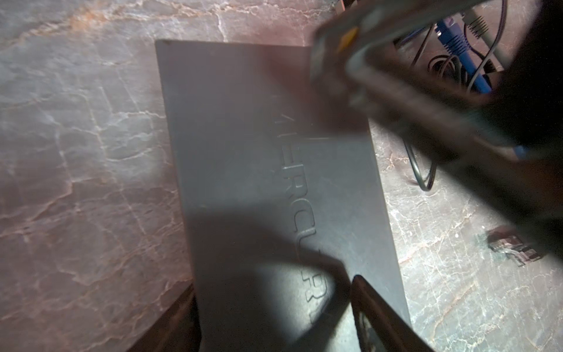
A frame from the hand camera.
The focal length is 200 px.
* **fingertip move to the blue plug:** 13.4 cm right, 11.2 cm up, 12.0 cm forward
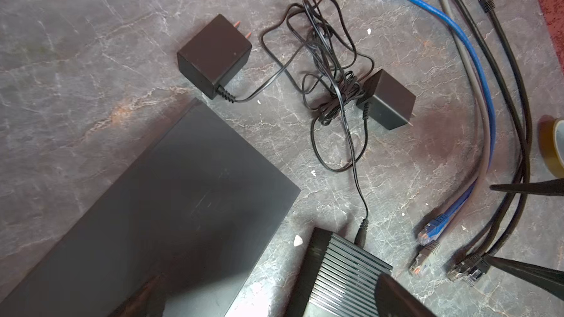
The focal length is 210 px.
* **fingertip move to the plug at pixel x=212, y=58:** 4.1 cm left, 8.3 cm up, 11.8 cm forward
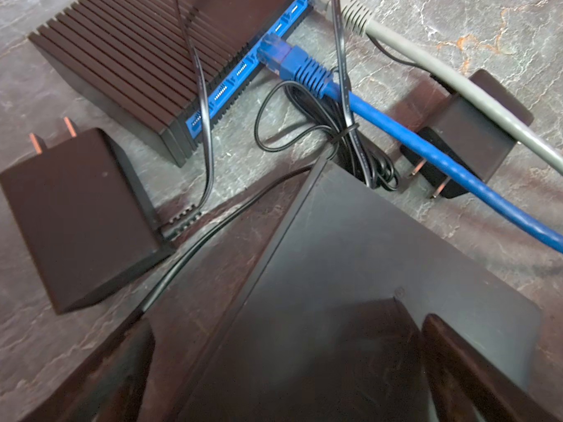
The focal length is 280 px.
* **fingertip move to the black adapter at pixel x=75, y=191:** 7.0 cm left, 4.0 cm up, 2.1 cm forward
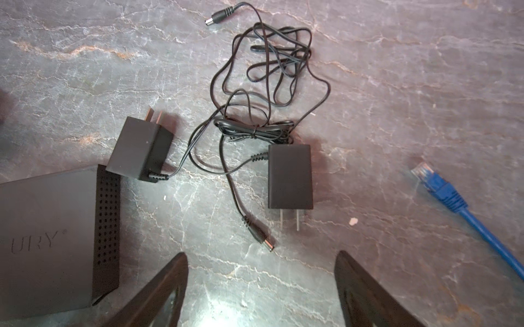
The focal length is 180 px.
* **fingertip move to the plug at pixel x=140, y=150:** 10.0 cm left, 2.1 cm up, 8.5 cm forward
